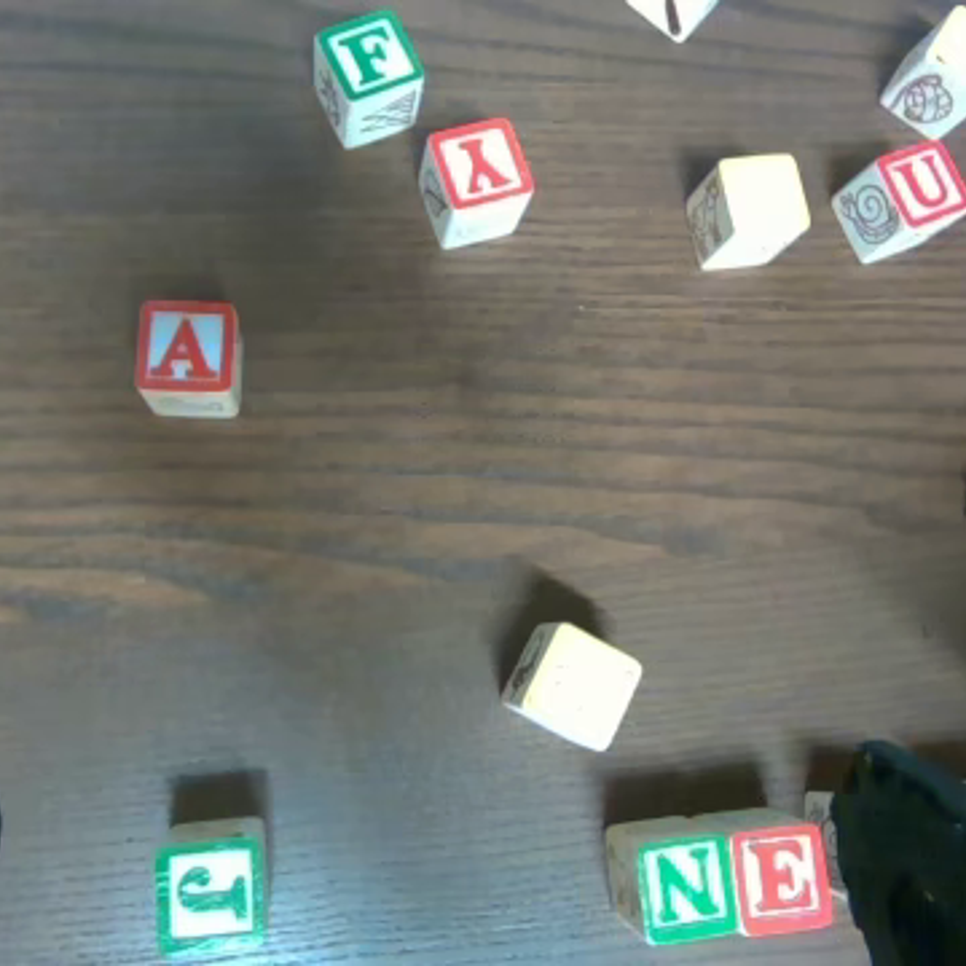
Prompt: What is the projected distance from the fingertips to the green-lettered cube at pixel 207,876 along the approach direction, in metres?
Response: 0.102 m

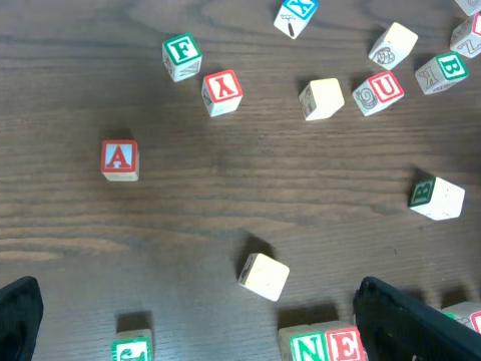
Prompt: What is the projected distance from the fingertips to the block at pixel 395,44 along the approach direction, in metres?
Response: 0.300 m

